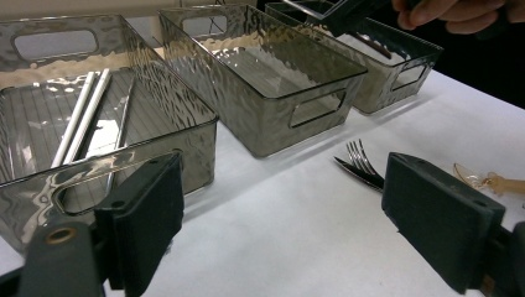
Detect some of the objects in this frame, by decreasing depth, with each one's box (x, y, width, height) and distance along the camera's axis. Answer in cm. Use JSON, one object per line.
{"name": "clear gray plastic bin", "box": [265, 0, 177, 114], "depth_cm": 42.7}
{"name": "clear gray plastic bin", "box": [160, 5, 207, 152], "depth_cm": 40.6}
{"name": "clear gray plastic bin", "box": [0, 15, 218, 237], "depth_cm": 32.2}
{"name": "white chopstick", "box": [62, 68, 48, 97], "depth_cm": 30.1}
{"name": "silver metal fork", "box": [334, 140, 50, 52], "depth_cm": 29.9}
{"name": "thin metal straw", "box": [105, 77, 30, 119], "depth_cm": 27.7}
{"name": "white chopstick", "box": [51, 72, 44, 96], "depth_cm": 26.9}

